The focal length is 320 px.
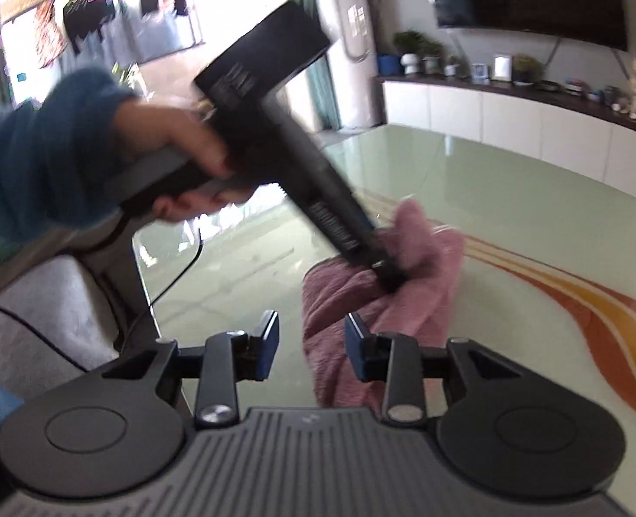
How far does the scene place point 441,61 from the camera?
1.726m

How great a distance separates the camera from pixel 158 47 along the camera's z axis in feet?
8.544

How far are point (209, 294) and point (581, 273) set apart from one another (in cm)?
42.4

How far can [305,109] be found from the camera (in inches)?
95.98

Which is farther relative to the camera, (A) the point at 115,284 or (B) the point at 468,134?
(B) the point at 468,134

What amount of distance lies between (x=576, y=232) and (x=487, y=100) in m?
1.431

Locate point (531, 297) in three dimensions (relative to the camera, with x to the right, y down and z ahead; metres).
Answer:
(0.206, 0.040, 0.262)

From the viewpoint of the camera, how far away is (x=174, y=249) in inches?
17.78

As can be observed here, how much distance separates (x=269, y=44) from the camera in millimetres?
134

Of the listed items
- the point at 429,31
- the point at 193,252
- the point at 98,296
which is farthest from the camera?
the point at 429,31

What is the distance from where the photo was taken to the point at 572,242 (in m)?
0.310

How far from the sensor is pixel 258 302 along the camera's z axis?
0.331 metres

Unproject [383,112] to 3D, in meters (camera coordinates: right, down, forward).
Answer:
(0.474, -1.045, 2.132)

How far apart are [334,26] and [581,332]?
2.300 meters

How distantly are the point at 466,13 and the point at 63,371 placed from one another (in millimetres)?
2243

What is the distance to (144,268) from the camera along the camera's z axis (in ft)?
1.385

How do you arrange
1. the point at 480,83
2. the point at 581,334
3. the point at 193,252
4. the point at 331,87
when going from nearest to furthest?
the point at 581,334
the point at 193,252
the point at 480,83
the point at 331,87

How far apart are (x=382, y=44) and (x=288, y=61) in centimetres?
246.3

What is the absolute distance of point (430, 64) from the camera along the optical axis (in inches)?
69.47

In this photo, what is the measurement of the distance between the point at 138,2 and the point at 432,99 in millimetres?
3052

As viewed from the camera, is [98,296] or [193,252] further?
[98,296]

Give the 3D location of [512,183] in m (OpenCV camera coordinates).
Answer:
(0.313, -0.117, 0.443)
